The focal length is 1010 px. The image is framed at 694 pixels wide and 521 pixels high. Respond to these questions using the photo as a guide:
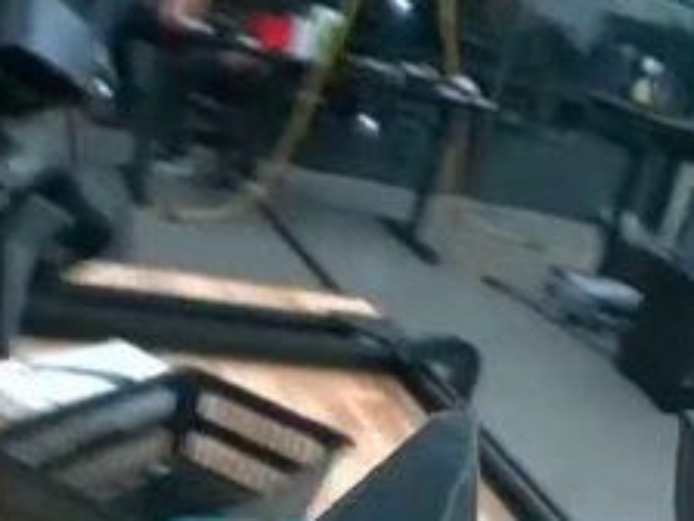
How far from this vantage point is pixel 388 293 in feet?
12.779

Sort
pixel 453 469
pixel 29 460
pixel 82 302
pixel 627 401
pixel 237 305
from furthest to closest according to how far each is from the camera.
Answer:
pixel 627 401 → pixel 237 305 → pixel 82 302 → pixel 29 460 → pixel 453 469

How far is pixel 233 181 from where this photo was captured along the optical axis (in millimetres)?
4835

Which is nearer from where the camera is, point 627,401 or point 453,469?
point 453,469

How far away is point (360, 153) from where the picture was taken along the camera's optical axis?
5.188m

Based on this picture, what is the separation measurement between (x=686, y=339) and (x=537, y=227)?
210.4cm

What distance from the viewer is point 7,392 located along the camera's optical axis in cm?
58.5

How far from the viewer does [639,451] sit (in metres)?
3.008

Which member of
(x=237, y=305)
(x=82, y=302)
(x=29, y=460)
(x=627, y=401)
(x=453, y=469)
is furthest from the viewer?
(x=627, y=401)

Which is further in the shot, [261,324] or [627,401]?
[627,401]

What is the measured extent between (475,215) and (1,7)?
16.706ft

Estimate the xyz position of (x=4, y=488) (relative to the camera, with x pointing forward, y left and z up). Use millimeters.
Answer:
(452, 144, -98)

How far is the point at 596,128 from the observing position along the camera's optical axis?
5299 millimetres

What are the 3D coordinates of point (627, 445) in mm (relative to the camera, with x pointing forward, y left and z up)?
(3043, -877, -575)

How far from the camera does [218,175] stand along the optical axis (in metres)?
4.759

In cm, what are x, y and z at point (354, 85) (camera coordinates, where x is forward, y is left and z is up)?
(472.6, -5.3, 80.7)

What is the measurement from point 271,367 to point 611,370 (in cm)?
313.6

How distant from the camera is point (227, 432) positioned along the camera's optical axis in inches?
22.23

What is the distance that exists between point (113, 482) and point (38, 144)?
0.698 feet

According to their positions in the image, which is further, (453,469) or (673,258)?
(673,258)

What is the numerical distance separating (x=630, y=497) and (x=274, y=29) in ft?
8.125

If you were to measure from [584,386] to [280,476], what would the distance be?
3030 millimetres

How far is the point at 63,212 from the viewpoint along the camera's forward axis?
396 mm
